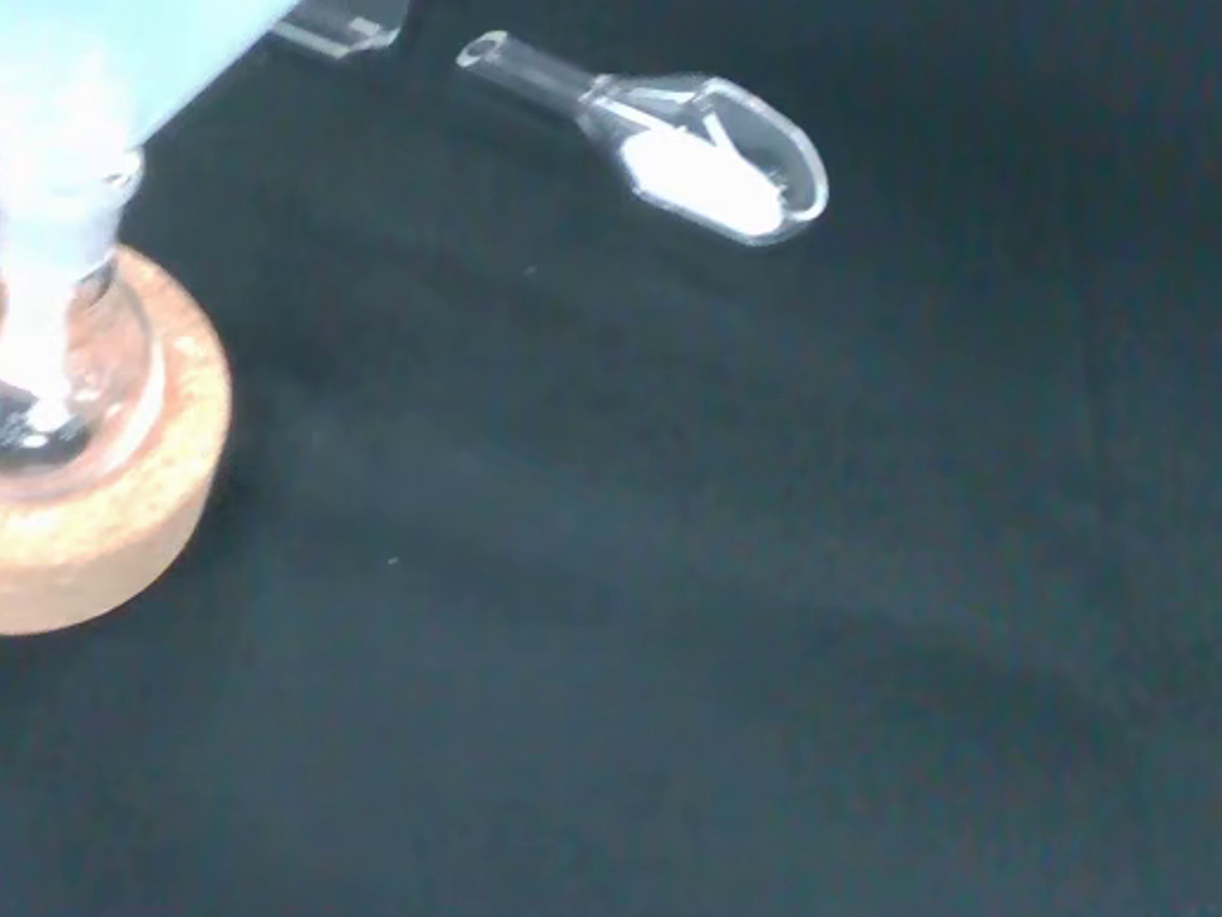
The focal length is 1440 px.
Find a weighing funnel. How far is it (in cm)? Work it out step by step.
Location: (690, 145)
Endpoints: (470, 45), (825, 203)
Span in the image = √((825 - 470)² + (203 - 45)²) = 389 px
Physical span ≈ 10.9 cm
Distance from the camera = focal length · physical span / span in the image = 1440 · 10.9 / 389 = 40.3 cm
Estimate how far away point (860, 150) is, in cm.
44.0
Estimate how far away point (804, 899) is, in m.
0.31
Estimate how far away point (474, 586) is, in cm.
32.0
